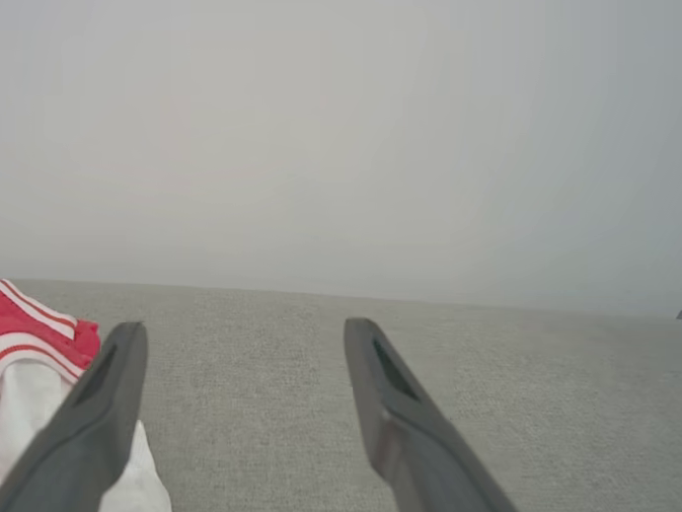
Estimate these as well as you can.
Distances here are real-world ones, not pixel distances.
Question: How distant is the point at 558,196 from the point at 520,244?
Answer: about 75 mm

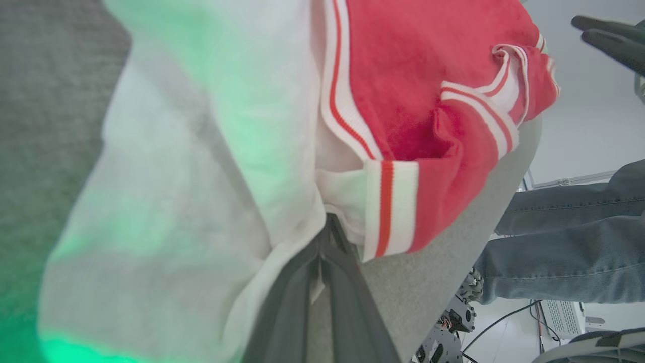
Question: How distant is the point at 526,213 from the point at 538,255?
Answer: about 200 mm

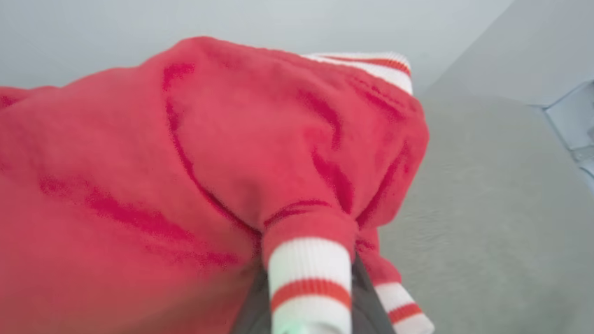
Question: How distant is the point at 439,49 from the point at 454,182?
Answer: about 347 mm

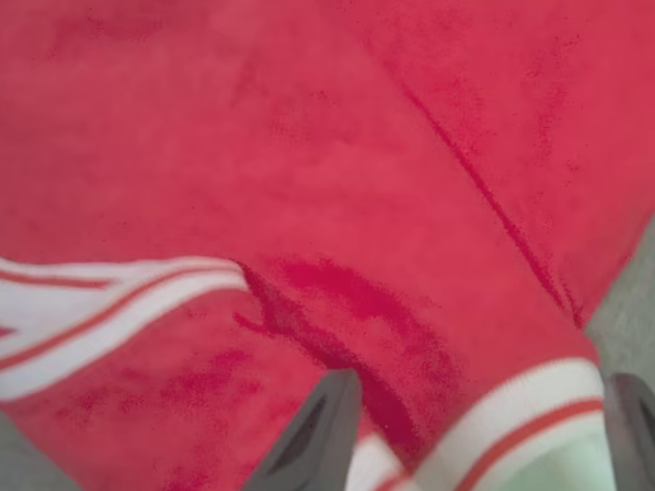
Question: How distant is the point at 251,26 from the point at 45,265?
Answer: about 103 mm

